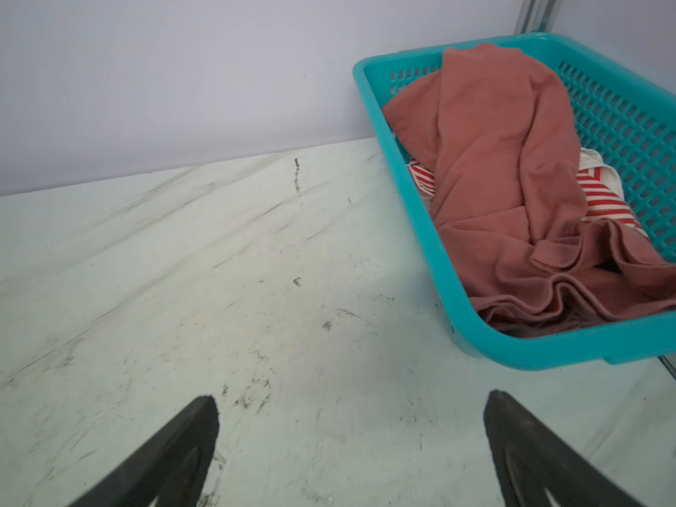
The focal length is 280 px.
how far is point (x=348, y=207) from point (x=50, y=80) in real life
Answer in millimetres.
It comes to 390 mm.
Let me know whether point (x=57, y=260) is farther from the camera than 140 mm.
yes
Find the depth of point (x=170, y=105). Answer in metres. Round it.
About 0.39 m.
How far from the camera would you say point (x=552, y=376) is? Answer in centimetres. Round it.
Close to 22 cm.
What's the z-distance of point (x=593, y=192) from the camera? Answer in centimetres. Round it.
Roughly 26 cm from the viewpoint.
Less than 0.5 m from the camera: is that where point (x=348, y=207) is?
yes
